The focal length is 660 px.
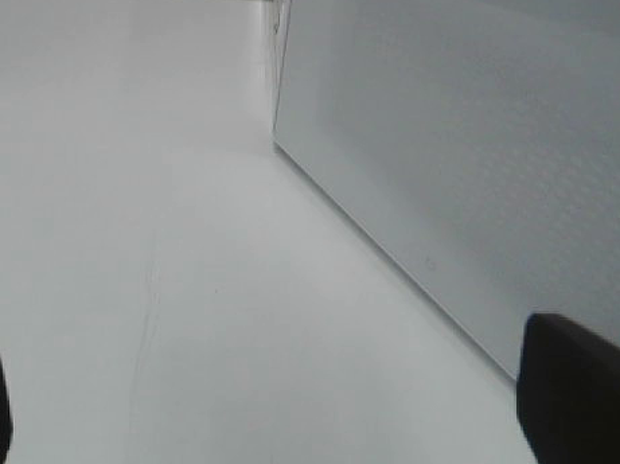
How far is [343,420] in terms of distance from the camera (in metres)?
0.42

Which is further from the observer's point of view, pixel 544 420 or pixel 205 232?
pixel 205 232

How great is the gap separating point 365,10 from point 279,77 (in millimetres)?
119

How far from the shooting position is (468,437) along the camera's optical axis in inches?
16.69

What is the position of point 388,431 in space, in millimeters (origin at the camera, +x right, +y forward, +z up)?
(48, 419, -122)

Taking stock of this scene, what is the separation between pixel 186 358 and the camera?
1.416 feet

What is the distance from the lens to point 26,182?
1.674 feet

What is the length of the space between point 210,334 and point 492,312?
0.18m

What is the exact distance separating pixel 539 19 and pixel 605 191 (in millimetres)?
90

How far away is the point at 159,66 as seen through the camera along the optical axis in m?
0.62

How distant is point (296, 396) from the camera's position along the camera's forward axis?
0.43 m

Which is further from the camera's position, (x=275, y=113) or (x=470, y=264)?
(x=275, y=113)

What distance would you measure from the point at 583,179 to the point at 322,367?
0.649 feet

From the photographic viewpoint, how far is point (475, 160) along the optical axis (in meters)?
0.40

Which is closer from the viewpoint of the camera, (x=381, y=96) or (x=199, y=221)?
(x=381, y=96)

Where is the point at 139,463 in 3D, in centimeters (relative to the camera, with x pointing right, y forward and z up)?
(-9.9, 38.6, -13.4)

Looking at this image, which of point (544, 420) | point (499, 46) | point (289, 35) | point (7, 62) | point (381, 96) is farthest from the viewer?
point (7, 62)

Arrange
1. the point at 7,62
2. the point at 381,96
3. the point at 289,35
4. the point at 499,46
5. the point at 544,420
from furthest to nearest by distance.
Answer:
the point at 7,62
the point at 289,35
the point at 381,96
the point at 499,46
the point at 544,420

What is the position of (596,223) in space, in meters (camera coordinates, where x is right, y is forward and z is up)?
(0.145, 0.350, 0.004)

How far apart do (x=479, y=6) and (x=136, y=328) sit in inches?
11.35

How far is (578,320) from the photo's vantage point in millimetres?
385

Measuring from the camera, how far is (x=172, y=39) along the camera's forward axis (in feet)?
2.13

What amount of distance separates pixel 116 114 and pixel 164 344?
0.772 feet
